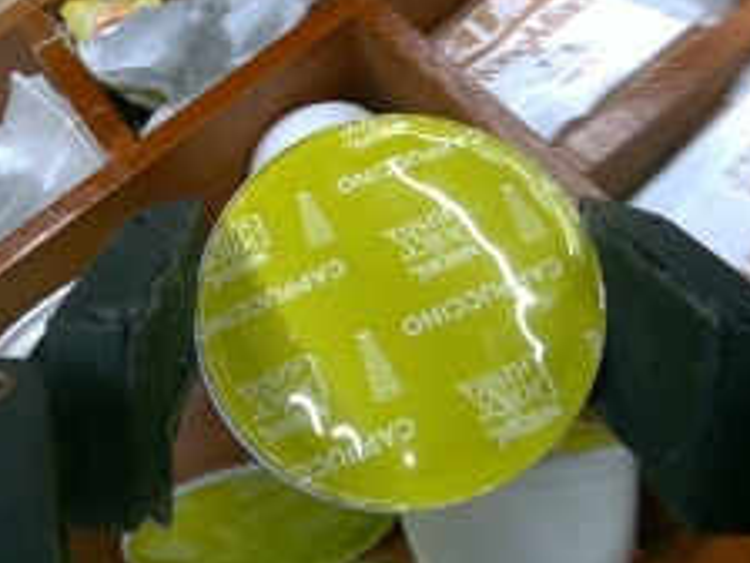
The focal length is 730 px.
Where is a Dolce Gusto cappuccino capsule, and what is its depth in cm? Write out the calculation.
Location: (400, 299)
Endpoints: (199, 311), (601, 311)
Apparent size = 601 - 199 = 402 px
Actual size ≈ 4.7 cm
Distance = focal length · actual size / apparent size = 730 · 4.7 / 402 = 8.5 cm
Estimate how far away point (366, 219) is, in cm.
8.6
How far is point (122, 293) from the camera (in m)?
0.07
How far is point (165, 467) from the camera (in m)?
0.08
